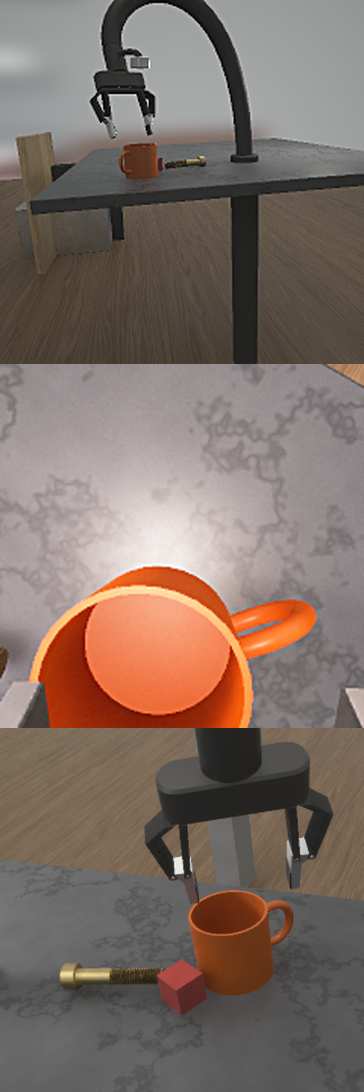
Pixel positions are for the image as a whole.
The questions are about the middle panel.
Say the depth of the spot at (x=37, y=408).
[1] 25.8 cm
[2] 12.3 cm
[1]

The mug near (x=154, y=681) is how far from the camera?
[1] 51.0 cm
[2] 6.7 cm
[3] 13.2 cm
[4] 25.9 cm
[4]

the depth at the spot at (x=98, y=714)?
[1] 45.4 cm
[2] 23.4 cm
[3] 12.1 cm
[2]

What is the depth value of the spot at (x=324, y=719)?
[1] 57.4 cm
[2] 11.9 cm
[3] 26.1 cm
[3]

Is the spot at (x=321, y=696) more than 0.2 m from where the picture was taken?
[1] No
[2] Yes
[2]

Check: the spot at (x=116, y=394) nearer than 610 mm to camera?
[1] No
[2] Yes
[2]

